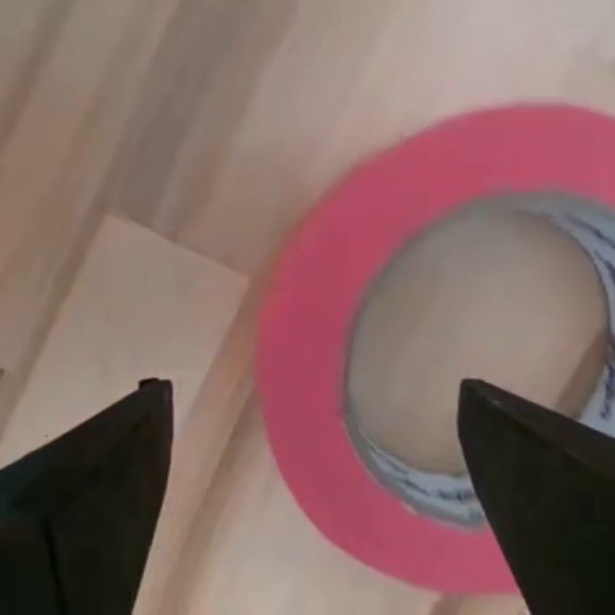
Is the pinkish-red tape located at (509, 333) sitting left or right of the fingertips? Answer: right
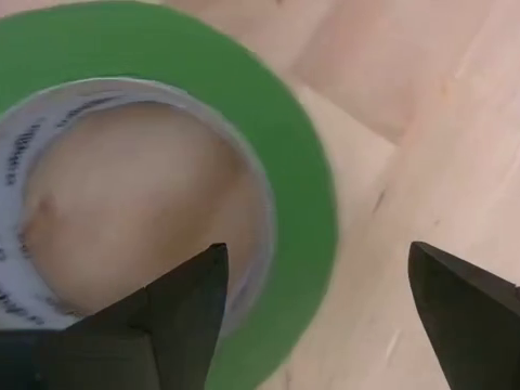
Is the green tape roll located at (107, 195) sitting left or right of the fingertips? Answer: left
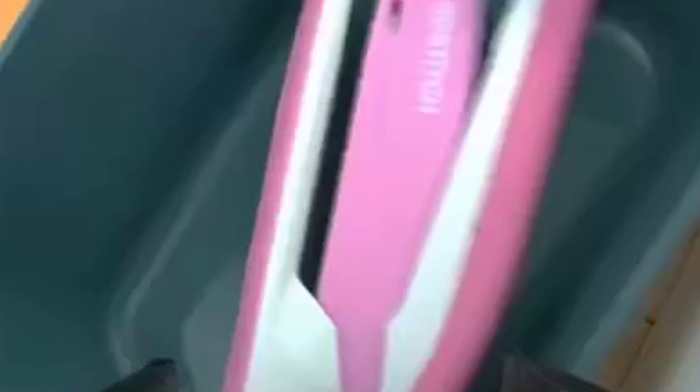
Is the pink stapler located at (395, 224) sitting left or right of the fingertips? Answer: right
